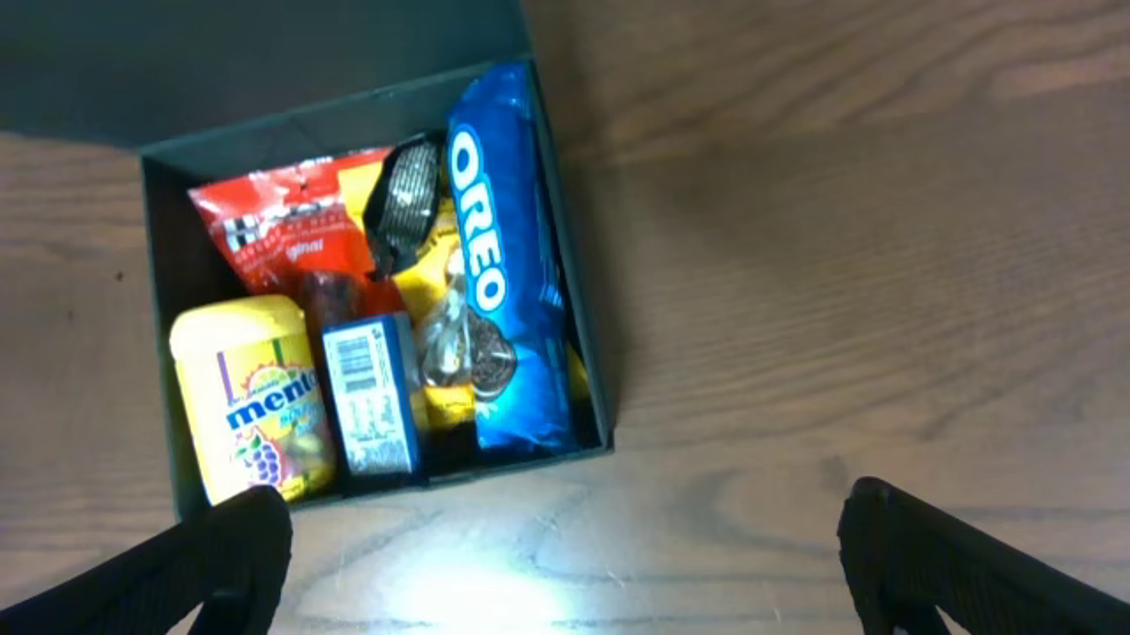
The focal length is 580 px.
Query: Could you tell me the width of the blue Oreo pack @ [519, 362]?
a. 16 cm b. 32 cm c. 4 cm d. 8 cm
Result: c.
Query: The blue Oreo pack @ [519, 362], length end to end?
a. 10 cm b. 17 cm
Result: b.
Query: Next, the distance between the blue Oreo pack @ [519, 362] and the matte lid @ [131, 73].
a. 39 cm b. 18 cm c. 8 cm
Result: b.
